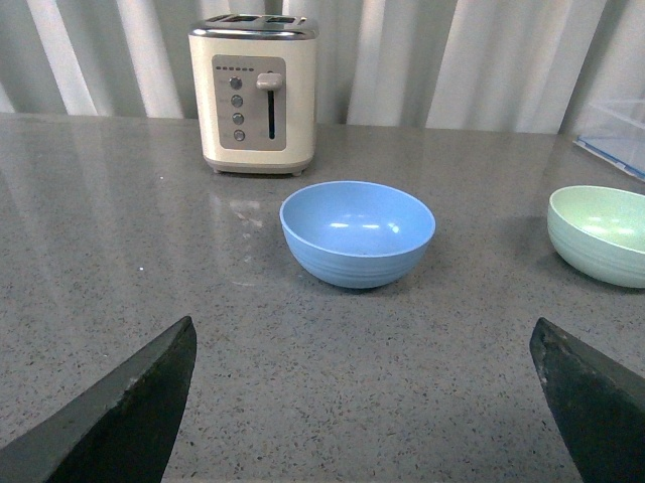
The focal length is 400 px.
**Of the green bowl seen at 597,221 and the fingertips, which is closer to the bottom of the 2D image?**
The fingertips are nearer the bottom of the 2D image than the green bowl seen at 597,221.

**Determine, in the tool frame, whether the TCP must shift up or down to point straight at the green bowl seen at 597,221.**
Move the gripper down.

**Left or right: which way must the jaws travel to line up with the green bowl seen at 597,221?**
It's right for the green bowl seen at 597,221.

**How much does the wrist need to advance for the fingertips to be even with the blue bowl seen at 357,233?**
28.8cm or so.

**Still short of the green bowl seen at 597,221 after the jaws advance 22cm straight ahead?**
Yes.

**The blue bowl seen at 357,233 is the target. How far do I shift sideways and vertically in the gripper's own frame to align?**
Shift 2.8cm to the right and 12.5cm down.

